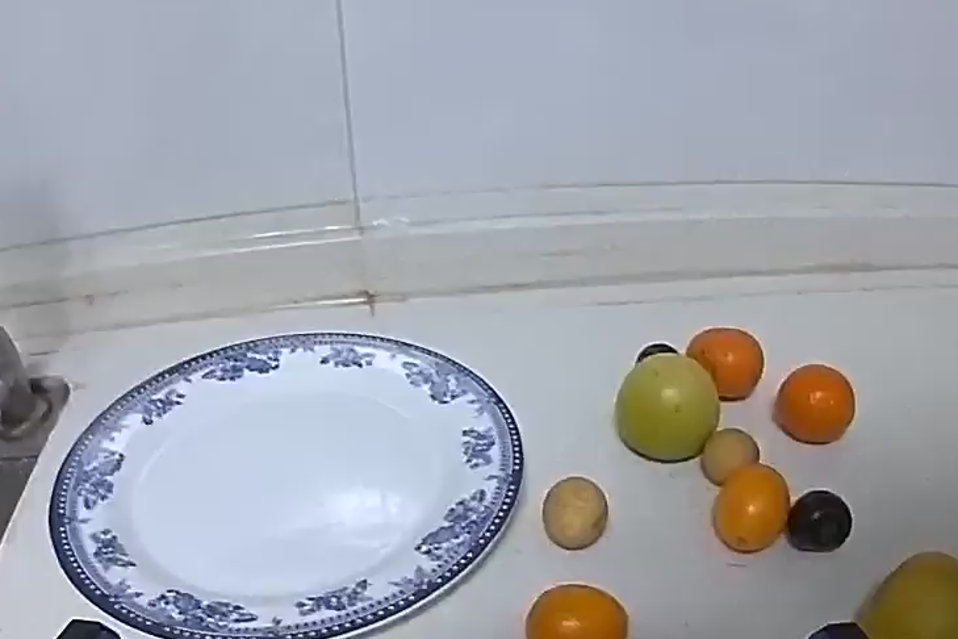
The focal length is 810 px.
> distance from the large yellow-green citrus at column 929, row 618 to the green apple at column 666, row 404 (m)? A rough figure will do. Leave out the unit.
0.15
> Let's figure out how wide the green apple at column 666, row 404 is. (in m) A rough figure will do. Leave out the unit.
0.05
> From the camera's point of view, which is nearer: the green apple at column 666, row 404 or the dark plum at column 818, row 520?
dark plum
